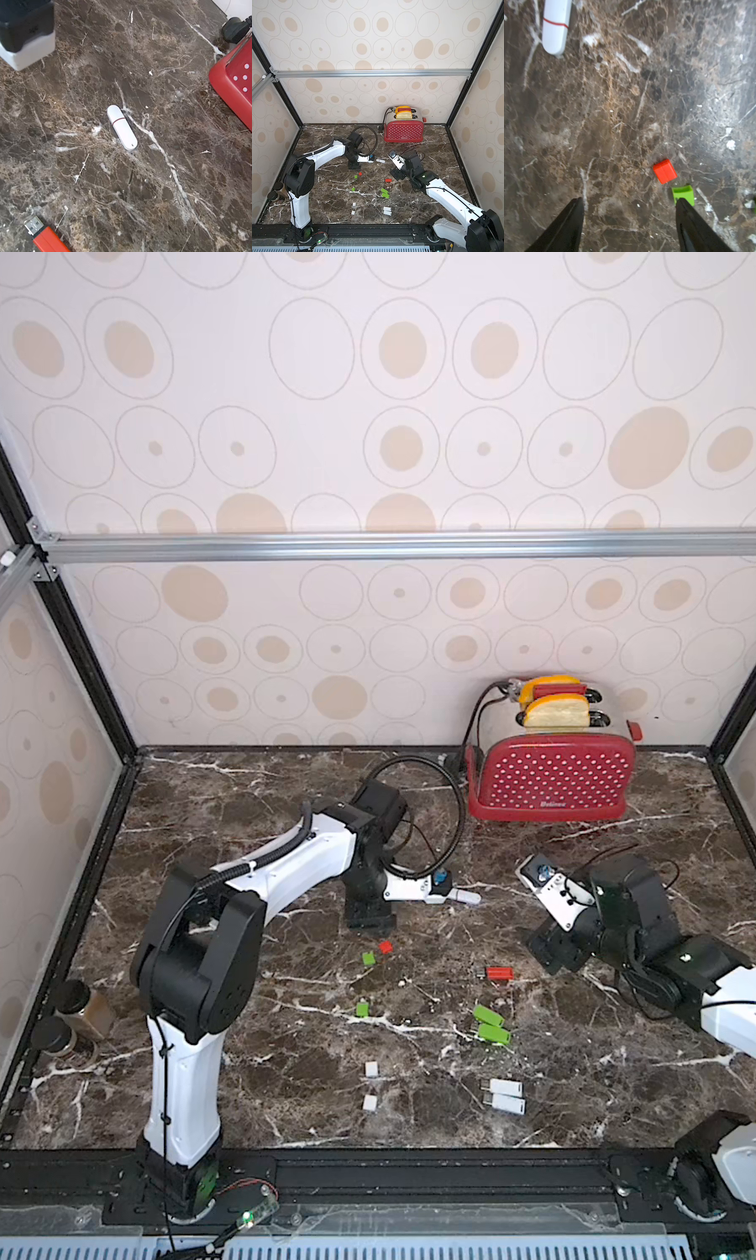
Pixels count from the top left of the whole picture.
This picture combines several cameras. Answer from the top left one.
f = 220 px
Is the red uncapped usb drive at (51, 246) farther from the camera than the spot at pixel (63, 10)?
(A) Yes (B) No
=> B
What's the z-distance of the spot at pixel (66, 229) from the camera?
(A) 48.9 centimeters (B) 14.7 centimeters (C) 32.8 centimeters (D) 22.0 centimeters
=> D
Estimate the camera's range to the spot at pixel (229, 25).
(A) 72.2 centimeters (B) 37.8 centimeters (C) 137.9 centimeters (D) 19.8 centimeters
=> B
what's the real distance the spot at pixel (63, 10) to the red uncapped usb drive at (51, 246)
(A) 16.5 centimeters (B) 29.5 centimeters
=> B
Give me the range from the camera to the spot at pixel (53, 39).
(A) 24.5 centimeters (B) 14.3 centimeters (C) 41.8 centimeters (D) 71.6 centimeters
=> B
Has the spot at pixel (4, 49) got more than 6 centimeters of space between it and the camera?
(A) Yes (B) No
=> A
